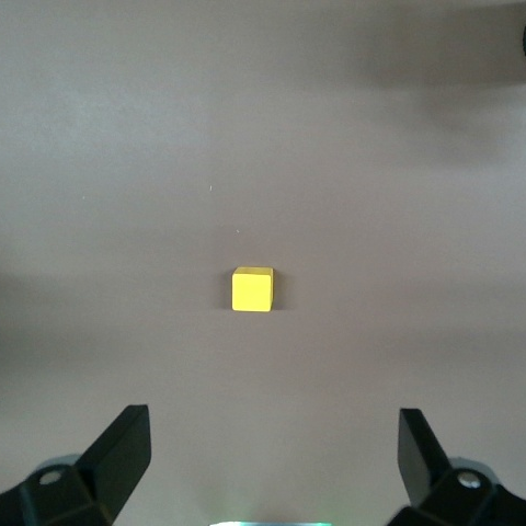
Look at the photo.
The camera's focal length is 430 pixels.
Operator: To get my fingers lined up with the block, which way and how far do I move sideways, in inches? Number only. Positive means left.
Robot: 2.1
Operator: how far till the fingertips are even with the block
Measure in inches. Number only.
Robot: 15.1
